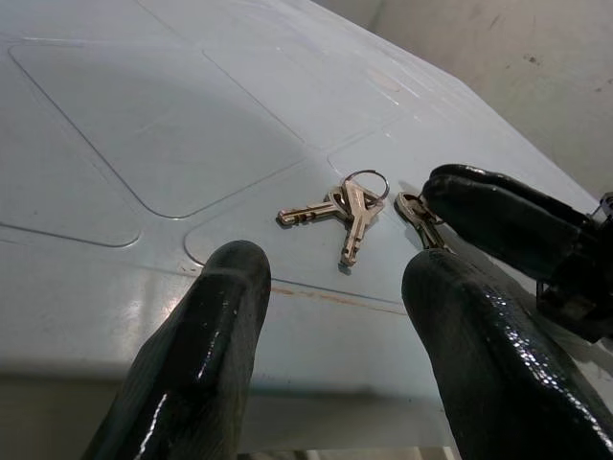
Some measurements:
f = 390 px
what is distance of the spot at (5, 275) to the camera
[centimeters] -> Approximately 8.7 centimeters.
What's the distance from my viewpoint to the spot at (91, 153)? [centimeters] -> 12.9 centimeters from the camera.
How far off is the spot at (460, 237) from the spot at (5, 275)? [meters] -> It's about 0.191 meters.
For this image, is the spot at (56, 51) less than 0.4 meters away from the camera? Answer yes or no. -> Yes
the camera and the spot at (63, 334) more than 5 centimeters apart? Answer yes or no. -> Yes
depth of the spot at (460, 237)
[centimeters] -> 20.8 centimeters.
